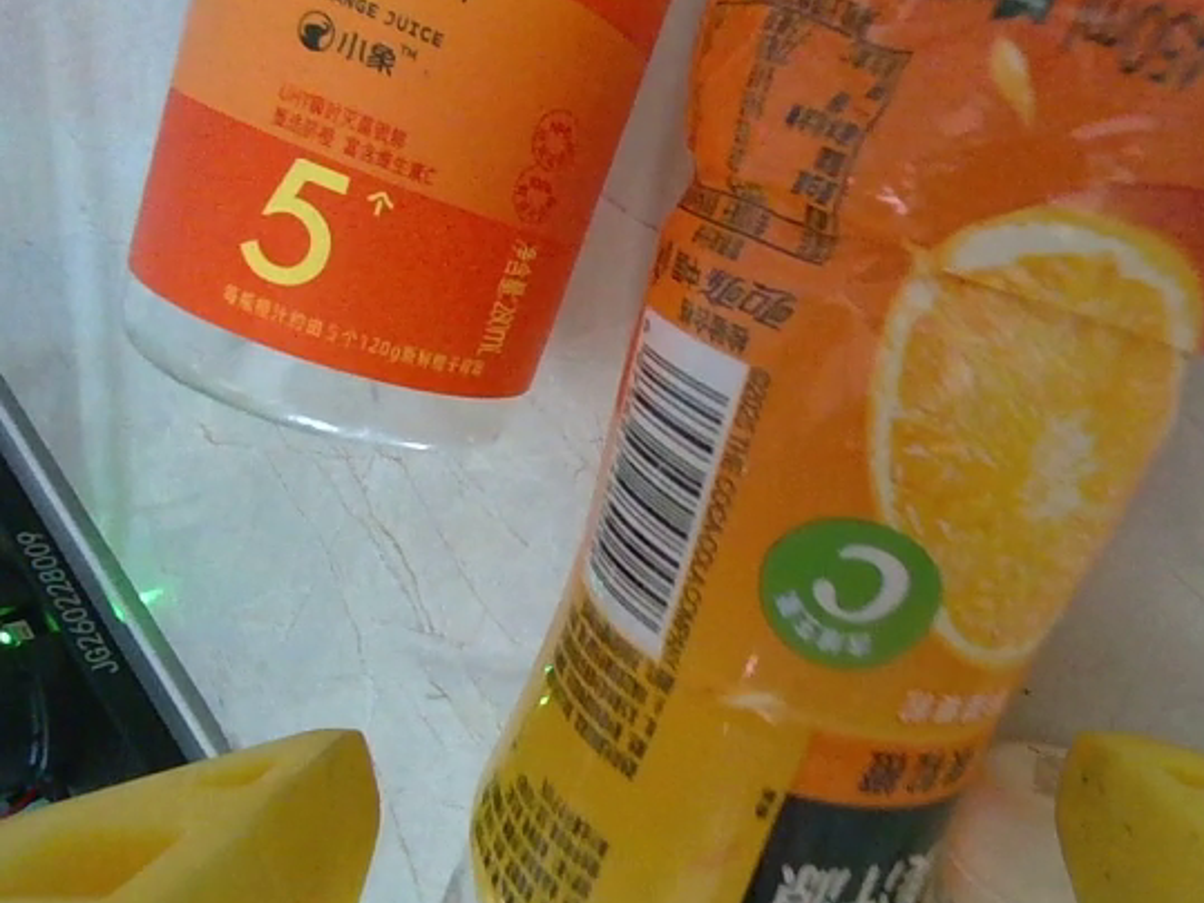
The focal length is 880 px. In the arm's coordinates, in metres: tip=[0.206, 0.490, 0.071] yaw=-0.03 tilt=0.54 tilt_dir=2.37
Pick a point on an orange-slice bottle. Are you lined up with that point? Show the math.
Orange-slice bottle: at (939, 356)
Going straight down, the gripper lands at: (718, 779)
Gap right in the picture ≈ 0.024 m
Gap up in the picture ≈ 0.044 m
Picture right, in the arm's axes = (cos(yaw), sin(yaw)) = (cos(-0.03), sin(-0.03)) = (1.000, -0.030)
Picture up, in the arm's axes = (-sin(yaw), cos(yaw)) = (0.030, 1.000)
Move = gap right * picture right + gap up * picture up = 0.024 * (1.000, -0.030) + 0.044 * (0.030, 1.000) = (0.025, 0.043) m
Goal = tip + move = (0.206, 0.490) + (0.025, 0.043) = (0.231, 0.533) m
Length of the move = sqrt(0.025^2 + 0.043^2) = 0.050 m
Lined up (within 0.02 m)? 0.050 >= 0.02, so no
